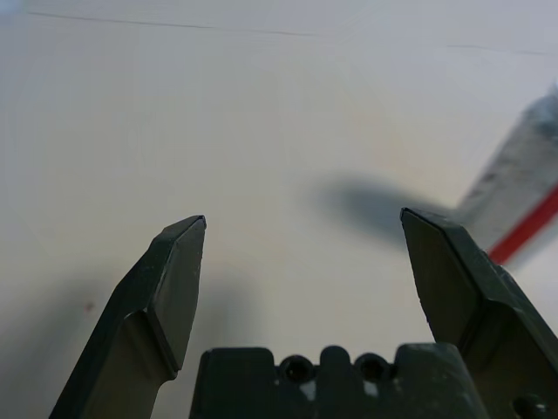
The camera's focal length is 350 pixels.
Prompt: In this picture, how far from the camera is the spot at (159, 257)?
Response: 9.2 centimeters

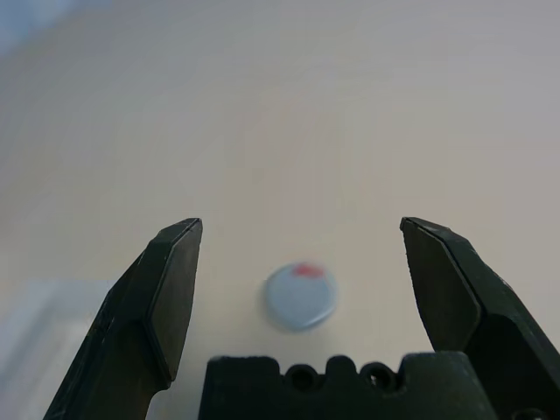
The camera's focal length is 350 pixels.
Prompt: In this picture, how far from the camera is the spot at (62, 310)?
Response: 26.4 centimeters

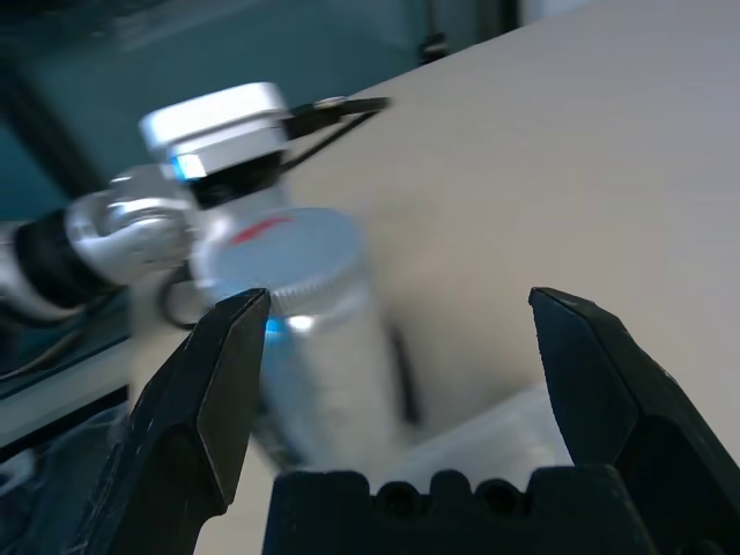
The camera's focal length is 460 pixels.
Prompt: In this picture, how far from the camera is the spot at (572, 93)?
Response: 57.7 centimeters

